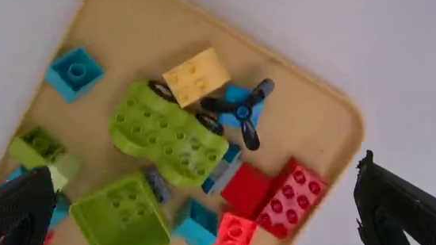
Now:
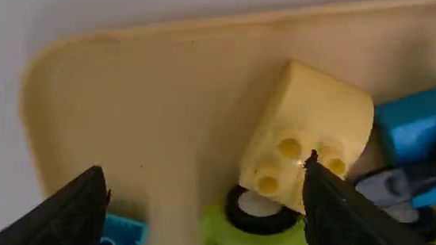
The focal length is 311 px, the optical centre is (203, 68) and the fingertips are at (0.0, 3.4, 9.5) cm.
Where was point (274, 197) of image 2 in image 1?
[173, 89]
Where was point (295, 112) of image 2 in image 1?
[199, 62]
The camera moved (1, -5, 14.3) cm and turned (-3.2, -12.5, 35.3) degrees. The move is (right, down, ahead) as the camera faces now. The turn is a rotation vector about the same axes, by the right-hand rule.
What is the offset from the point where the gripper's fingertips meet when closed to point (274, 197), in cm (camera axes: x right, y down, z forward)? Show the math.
In image 1: (173, 89)
Lens distortion: small
Corrected for the turn = (173, 89) rotated by (3.2, 12.5, -35.3) degrees = (249, 66)
Shift in y = 66 - 197 = -131 px
Pixels from centre = 66 - 68 = -2 px
Depth = (focal length · move down - pixels from centre · move ahead) / shift = (311 · (-5) - (-2) · 14.3) / (-131) = (-1555 - (-28.6)) / (-131) = -1526.4 / (-131) = 11.7 cm
Right of the camera = (x - centre x) · depth / focal length = (274 - 203) · 11.7 / 311 = 2.7 cm
Down from the camera = (y - centre y) · depth / focal length = (197 - 68) · 11.7 / 311 = 4.9 cm
From the fingertips = (right, down, depth) - fingertips = (2.7, 4.9, 11.7) - (0.0, 3.4, 9.5) = (2.7, 1.5, 2.2) cm
If I closed now, would that point be between the fingertips? no
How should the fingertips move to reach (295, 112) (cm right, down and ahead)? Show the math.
In image 1: (199, 62)
Lens distortion: small
Corrected for the turn = (199, 62) rotated by (3.2, 12.5, -35.3) degrees = (255, 28)
Shift in y = 28 - 112 = -84 px
Pixels from centre = 28 - 68 = -40 px
Depth = (focal length · move down - pixels from centre · move ahead) / shift = (311 · (-5) - (-40) · 14.3) / (-84) = (-1555 - (-572)) / (-84) = -983 / (-84) = 11.7 cm
Right of the camera = (x - centre x) · depth / focal length = (295 - 203) · 11.7 / 311 = 3.5 cm
Down from the camera = (y - centre y) · depth / focal length = (112 - 68) · 11.7 / 311 = 1.7 cm
From the fingertips = (right, down, depth) - fingertips = (3.5, 1.7, 11.7) - (0.0, 3.4, 9.5) = (3.5, -1.7, 2.2) cm
If I closed now, would that point be between the fingertips? no
